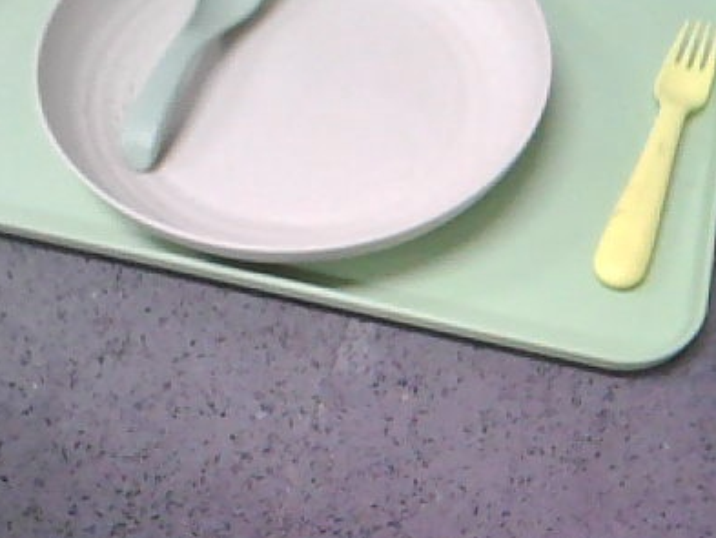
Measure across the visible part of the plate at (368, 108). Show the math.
True size ≈ 20.8 cm
Edge pixels: (44, 122), (538, 122)
Apparent size = 538 - 44 = 494 px
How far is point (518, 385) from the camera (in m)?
0.357
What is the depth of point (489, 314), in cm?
36.9
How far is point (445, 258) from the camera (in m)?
0.384
